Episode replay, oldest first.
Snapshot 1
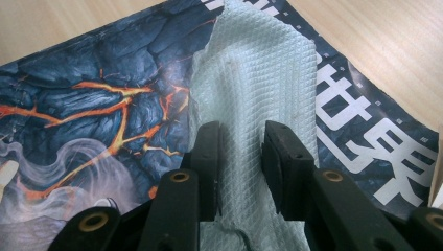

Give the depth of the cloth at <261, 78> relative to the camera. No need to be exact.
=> Roughly 10cm.
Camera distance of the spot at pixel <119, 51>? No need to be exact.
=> Roughly 13cm.
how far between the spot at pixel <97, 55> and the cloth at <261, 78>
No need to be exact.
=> Roughly 9cm.
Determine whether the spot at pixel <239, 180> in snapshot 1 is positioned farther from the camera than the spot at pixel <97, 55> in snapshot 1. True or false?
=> False.
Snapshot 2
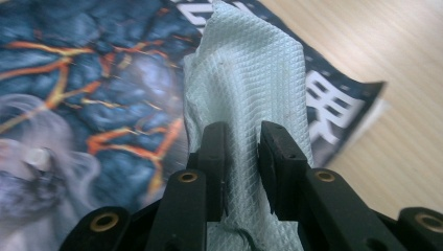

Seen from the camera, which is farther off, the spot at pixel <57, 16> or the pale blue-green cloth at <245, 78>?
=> The spot at pixel <57, 16>.
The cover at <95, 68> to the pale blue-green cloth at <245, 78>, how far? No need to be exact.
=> Roughly 8cm.
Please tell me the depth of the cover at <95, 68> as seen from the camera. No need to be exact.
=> Roughly 12cm.
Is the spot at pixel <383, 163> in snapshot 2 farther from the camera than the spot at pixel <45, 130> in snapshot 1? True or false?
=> True.
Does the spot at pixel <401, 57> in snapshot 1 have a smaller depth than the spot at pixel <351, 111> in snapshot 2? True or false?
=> False.
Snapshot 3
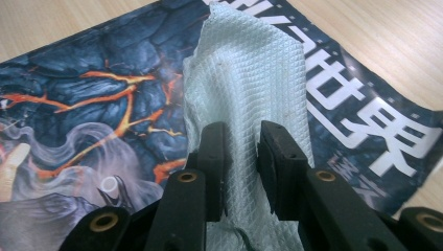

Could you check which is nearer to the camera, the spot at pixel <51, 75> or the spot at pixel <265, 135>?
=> The spot at pixel <265, 135>.
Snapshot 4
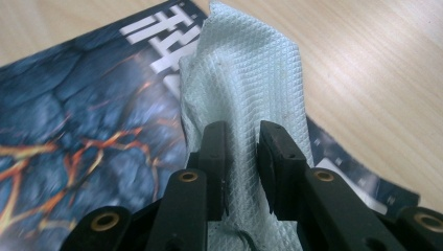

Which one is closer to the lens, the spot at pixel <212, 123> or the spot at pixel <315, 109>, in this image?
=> The spot at pixel <212, 123>.
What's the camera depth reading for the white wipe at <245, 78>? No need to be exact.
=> Roughly 10cm.
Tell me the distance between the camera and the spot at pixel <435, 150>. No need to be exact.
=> Roughly 15cm.
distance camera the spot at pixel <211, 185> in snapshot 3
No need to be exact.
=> Roughly 7cm.
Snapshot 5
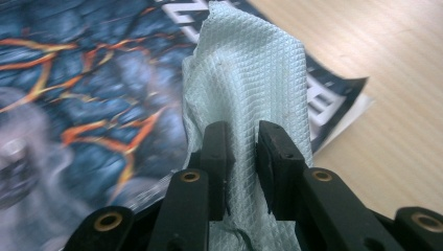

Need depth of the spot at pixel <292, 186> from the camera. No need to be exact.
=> Roughly 7cm.
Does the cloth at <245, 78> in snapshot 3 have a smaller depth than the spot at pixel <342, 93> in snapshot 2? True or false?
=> True.
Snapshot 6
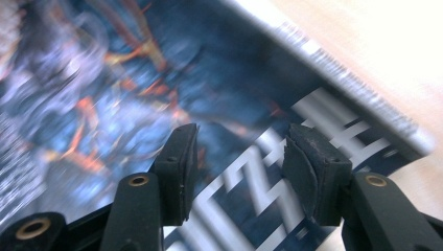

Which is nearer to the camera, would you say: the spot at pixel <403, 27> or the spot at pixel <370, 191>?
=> The spot at pixel <370, 191>.
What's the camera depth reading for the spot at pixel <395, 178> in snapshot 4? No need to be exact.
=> Roughly 14cm.
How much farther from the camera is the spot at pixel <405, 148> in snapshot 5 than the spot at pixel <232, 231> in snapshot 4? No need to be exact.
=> 6cm.
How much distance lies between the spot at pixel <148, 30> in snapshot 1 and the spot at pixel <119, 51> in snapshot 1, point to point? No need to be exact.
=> Roughly 2cm.
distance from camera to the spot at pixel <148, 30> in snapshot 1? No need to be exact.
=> Roughly 14cm.
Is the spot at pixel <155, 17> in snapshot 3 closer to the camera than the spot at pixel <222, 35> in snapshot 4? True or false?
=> False.
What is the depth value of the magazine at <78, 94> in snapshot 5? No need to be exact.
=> Roughly 12cm.
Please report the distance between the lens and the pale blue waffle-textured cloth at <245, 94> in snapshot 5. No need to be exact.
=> Roughly 10cm.
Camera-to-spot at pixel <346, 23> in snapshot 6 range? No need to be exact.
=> Roughly 15cm.
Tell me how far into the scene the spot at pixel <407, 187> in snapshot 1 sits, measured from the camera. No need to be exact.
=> Roughly 11cm.
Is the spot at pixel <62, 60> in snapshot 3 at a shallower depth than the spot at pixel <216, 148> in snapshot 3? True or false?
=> False.
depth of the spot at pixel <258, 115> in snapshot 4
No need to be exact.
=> Roughly 10cm.
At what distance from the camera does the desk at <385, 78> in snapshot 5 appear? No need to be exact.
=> Roughly 16cm.
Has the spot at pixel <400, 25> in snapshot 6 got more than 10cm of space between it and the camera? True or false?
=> True.
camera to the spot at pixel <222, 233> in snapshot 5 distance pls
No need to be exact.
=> Roughly 9cm.
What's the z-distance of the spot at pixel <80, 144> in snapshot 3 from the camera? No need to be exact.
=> Roughly 11cm.
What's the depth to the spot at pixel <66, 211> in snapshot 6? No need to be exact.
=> Roughly 10cm.
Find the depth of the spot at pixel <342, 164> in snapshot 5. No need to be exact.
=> Roughly 13cm.
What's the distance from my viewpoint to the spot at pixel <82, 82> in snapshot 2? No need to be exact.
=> Roughly 12cm.
